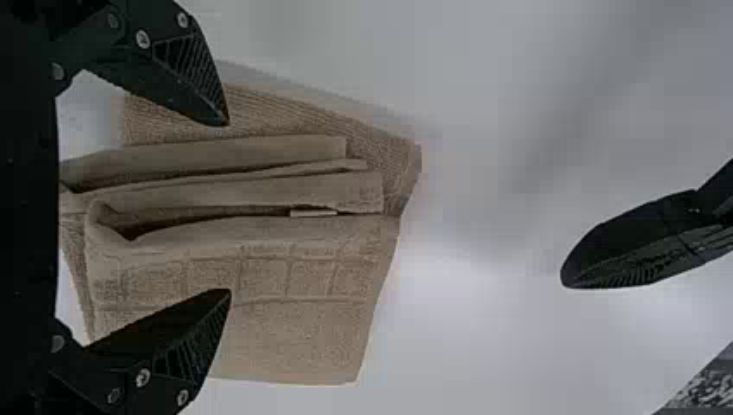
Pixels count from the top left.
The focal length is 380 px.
| d(the towel at pixel (294, 277), pixel (690, 308)) (meters) | 0.453 |
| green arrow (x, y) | not in frame |
